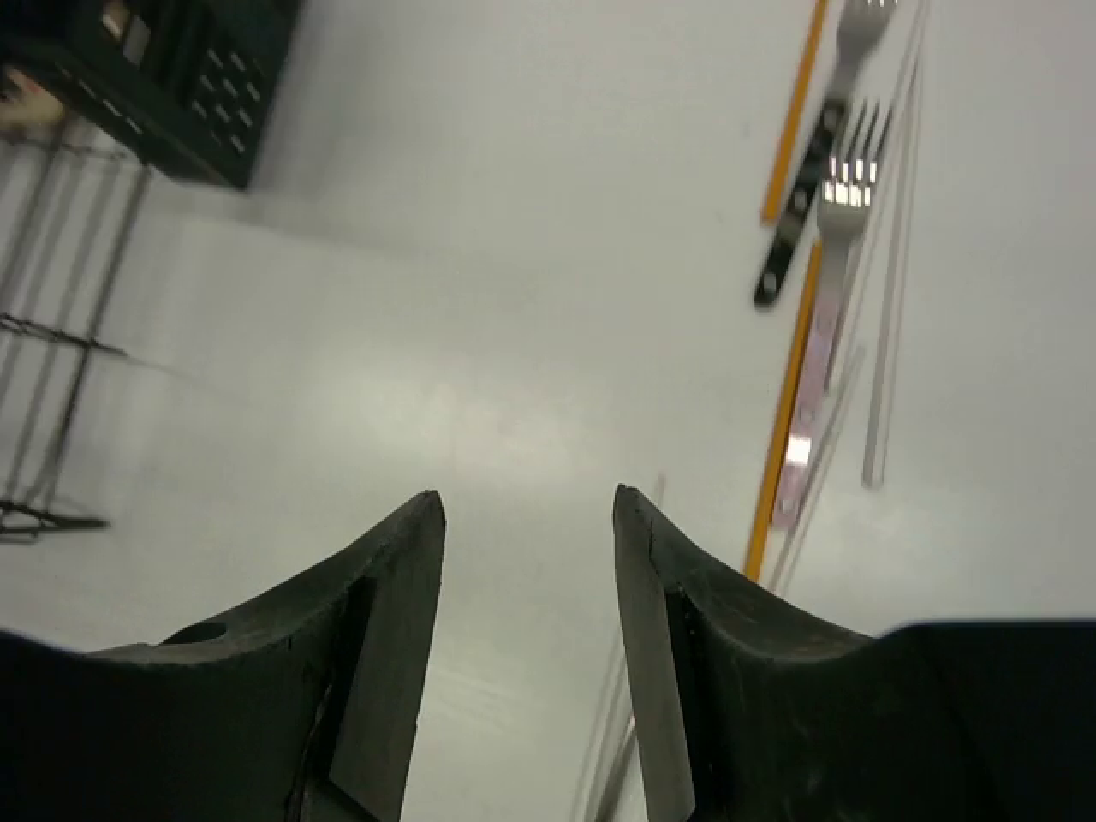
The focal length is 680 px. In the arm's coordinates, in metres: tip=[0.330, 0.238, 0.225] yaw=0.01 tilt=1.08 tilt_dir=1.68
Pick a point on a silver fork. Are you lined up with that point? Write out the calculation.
Silver fork: at (850, 180)
Going straight down, the gripper lands at: (618, 530)
Error right in the image ≈ 0.125 m
Error up in the image ≈ 0.175 m
Image right, in the arm's axes = (cos(yaw), sin(yaw)) = (cos(0.01), sin(0.01)) = (1.000, 0.010)
Image up, in the arm's axes = (-sin(yaw), cos(yaw)) = (-0.010, 1.000)
Move = error right × image right + error up × image up = 0.125 × (1.000, 0.010) + 0.175 × (-0.010, 1.000) = (0.123, 0.176) m
New position = tip + move = (0.330, 0.238) + (0.123, 0.176) = (0.453, 0.414) m
Distance to move = √(0.123² + 0.176²) = 0.215 m
Lined up (within 0.02 m)? 0.215 ≥ 0.02, so no
